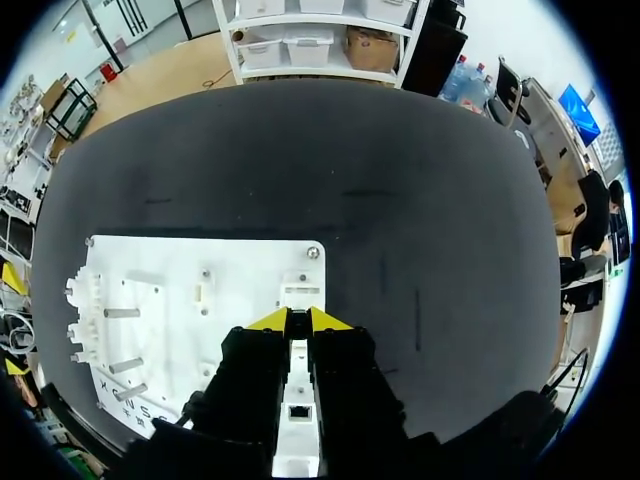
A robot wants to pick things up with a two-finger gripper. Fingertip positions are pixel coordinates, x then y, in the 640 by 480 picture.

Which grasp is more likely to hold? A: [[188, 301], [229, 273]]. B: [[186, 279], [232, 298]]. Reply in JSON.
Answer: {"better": "B", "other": "slips"}

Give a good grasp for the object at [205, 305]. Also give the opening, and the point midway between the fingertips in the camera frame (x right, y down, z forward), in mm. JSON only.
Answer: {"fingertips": [[188, 290], [223, 299]], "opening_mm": 33, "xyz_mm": [-81, 48, 148]}

